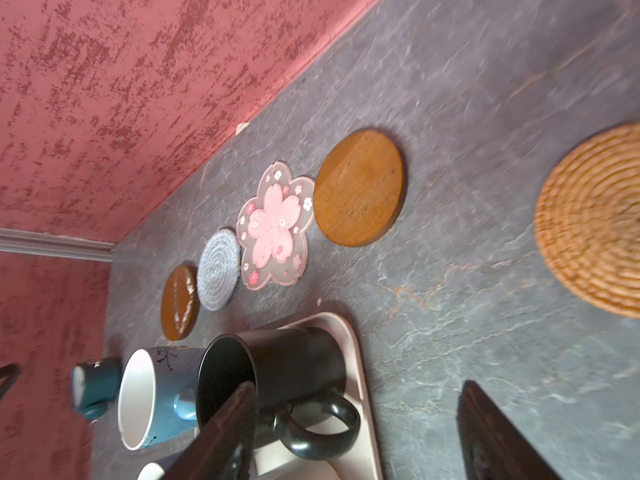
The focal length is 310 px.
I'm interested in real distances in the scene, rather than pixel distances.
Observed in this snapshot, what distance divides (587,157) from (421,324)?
0.518ft

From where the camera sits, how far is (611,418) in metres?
0.157

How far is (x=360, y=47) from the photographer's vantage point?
0.339m

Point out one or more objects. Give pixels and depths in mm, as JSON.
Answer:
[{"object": "black mug", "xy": [280, 368], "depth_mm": 234}]

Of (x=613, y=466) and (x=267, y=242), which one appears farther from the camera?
(x=267, y=242)

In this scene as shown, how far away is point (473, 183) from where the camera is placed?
0.228 m

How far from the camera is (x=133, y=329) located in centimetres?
64.7

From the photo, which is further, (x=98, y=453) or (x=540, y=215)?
(x=98, y=453)

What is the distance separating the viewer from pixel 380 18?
0.324m

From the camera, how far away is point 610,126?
6.80 inches

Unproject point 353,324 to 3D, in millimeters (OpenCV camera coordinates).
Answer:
(33, 73, 289)

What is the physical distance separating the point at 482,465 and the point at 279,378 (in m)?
0.171

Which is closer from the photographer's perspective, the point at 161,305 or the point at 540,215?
the point at 540,215

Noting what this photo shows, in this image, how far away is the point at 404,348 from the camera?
250 mm

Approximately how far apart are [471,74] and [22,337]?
0.932 m

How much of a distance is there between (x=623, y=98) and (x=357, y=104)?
0.224m

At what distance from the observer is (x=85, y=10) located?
0.346 metres

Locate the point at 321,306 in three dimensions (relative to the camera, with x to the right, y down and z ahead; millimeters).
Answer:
(4, 64, 320)
